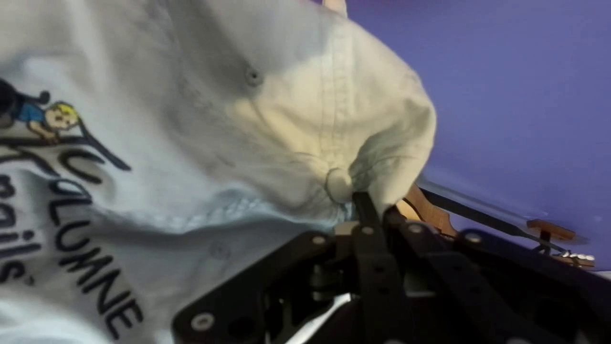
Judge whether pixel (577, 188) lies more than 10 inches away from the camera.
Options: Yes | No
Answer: Yes
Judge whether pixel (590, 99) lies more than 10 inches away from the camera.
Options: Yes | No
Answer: Yes
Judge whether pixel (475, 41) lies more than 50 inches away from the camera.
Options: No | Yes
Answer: No
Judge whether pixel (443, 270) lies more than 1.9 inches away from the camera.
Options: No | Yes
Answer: Yes
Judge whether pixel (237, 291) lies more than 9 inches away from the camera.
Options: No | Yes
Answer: No
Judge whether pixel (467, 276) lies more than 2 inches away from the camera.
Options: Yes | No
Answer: Yes
